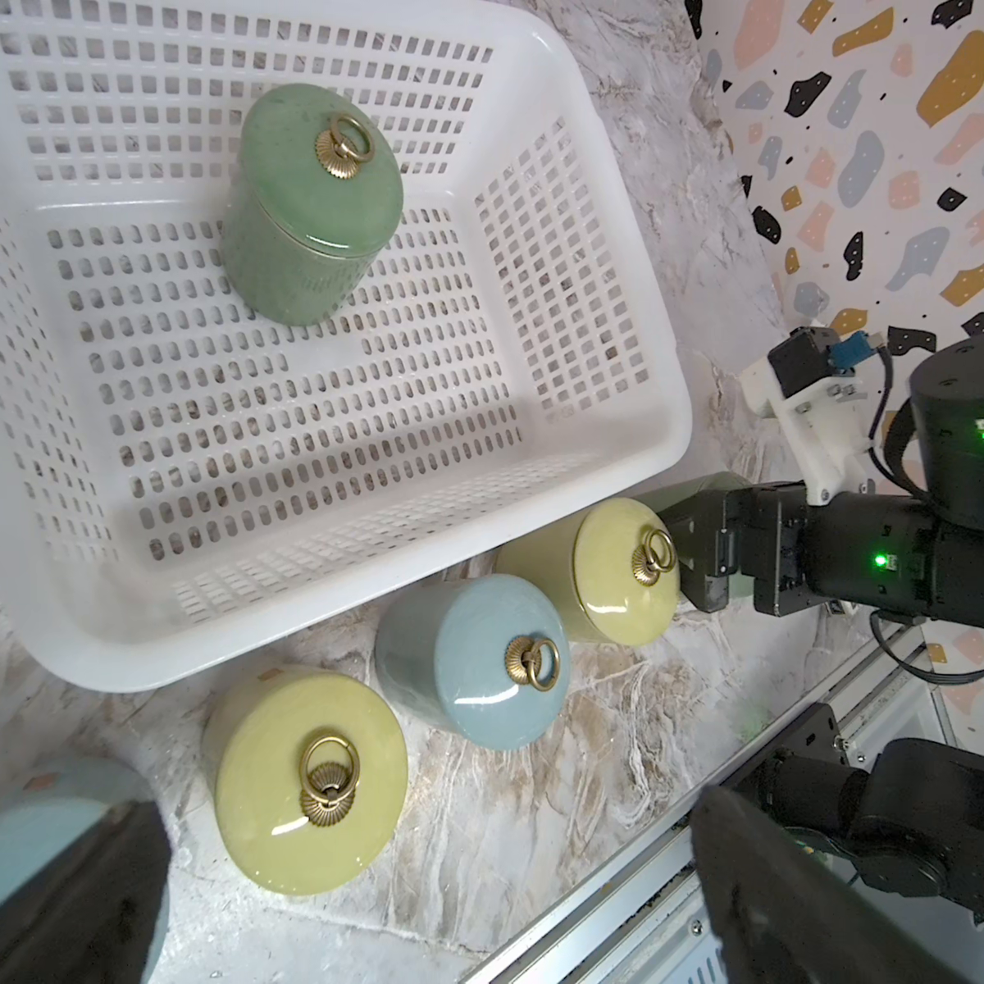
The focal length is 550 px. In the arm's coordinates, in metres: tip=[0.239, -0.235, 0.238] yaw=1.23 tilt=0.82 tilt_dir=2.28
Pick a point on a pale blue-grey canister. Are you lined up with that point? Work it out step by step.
Pale blue-grey canister: pixel (469, 644)
Where the gripper would land, going straight down: (266, 722)
Gap right in the picture ≈ 0.091 m
Gap up in the picture ≈ 0.027 m
Picture right, in the arm's axes = (cos(yaw), sin(yaw)) = (cos(1.23), sin(1.23)) = (0.334, 0.942)
Picture up, in the arm's axes = (-sin(yaw), cos(yaw)) = (-0.942, 0.334)
Move = gap right * picture right + gap up * picture up = 0.091 * (0.334, 0.942) + 0.027 * (-0.942, 0.334) = (0.005, 0.095) m
New position = tip + move = (0.239, -0.235) + (0.005, 0.095) = (0.244, -0.140) m
Distance to move = sqrt(0.005^2 + 0.095^2) = 0.095 m
Lined up (within 0.02 m)? 0.095 >= 0.02, so no
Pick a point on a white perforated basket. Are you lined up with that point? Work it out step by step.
White perforated basket: pixel (207, 473)
Where the gripper would land, going straight down: (266, 722)
Gap right in the picture ≈ -0.021 m
Gap up in the picture ≈ 0.111 m
Picture right, in the arm's axes = (cos(yaw), sin(yaw)) = (cos(1.23), sin(1.23)) = (0.334, 0.942)
Picture up, in the arm's axes = (-sin(yaw), cos(yaw)) = (-0.942, 0.334)
Move = gap right * picture right + gap up * picture up = -0.021 * (0.334, 0.942) + 0.111 * (-0.942, 0.334) = (-0.112, 0.017) m
New position = tip + move = (0.239, -0.235) + (-0.112, 0.017) = (0.127, -0.218) m
Distance to move = sqrt((-0.112)^2 + 0.017^2) = 0.113 m
Lined up (within 0.02 m)? 0.113 >= 0.02, so no
